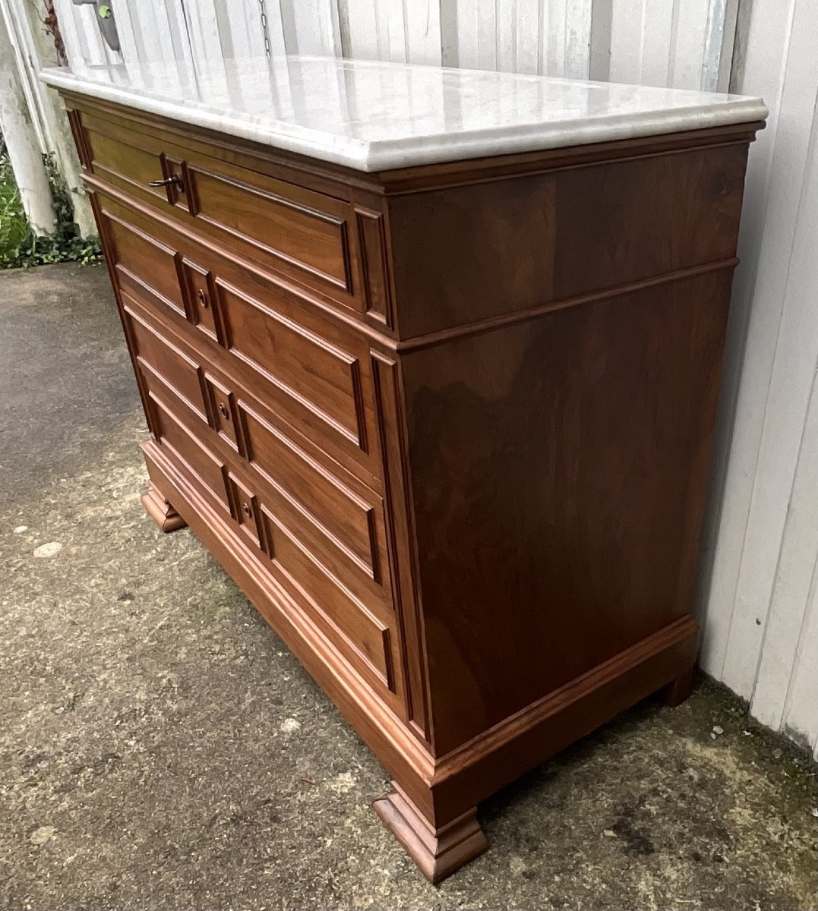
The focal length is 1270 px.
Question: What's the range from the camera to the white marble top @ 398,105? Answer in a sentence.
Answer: The range from the camera to the white marble top @ 398,105 is 176 centimetres.

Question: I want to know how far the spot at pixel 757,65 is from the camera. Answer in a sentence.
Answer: In this image, the depth of the spot at pixel 757,65 is roughly 183 centimetres.

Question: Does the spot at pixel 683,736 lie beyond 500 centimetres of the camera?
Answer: no

